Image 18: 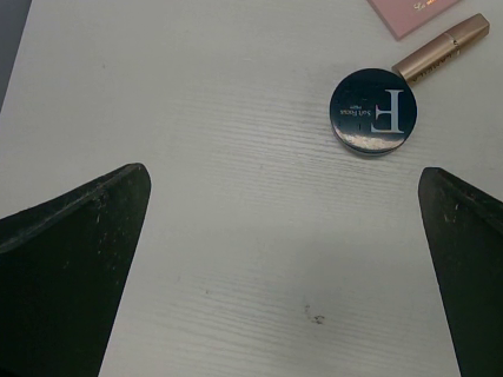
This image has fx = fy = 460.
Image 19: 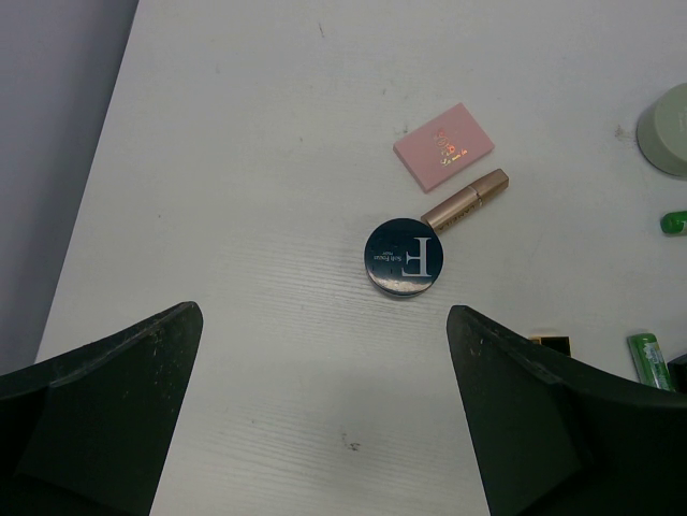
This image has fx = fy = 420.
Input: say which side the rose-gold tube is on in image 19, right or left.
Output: right
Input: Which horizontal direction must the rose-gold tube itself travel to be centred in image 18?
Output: left
